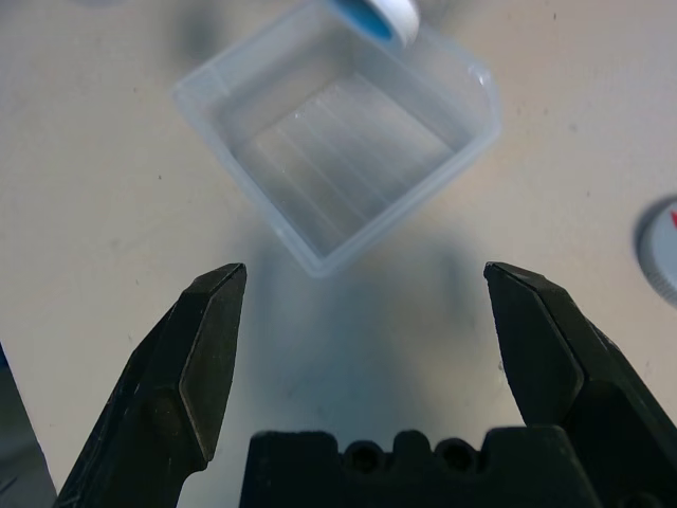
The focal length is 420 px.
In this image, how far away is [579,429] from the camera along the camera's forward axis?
0.080 metres

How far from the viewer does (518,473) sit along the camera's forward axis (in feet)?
0.186

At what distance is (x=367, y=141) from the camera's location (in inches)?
8.14

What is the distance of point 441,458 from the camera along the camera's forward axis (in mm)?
60

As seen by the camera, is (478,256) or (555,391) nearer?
(555,391)

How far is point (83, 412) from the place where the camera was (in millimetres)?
171

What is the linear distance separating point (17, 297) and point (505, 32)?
28.0 cm

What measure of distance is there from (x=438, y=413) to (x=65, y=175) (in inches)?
9.02

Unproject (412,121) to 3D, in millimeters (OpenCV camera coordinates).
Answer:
(39, -66, 207)

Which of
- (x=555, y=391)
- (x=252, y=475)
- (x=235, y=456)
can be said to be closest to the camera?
(x=252, y=475)

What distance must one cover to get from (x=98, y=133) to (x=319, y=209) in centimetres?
14.8

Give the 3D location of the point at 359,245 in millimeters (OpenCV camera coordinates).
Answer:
(11, -4, 179)

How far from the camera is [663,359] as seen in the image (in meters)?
0.141

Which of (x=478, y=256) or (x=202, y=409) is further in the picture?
(x=478, y=256)

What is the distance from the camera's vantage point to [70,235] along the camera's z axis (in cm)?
21.3

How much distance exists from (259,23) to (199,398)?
24.1 cm

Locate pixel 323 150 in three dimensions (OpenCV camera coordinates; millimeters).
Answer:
(-5, -51, 208)

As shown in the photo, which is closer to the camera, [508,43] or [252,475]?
[252,475]

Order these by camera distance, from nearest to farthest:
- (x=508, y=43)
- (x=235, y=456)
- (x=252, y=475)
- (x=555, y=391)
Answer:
(x=252, y=475) → (x=555, y=391) → (x=235, y=456) → (x=508, y=43)

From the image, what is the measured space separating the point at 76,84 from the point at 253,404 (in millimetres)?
238

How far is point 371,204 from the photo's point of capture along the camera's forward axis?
19.0cm

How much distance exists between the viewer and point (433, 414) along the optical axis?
0.147 metres

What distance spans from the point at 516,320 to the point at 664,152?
128 mm
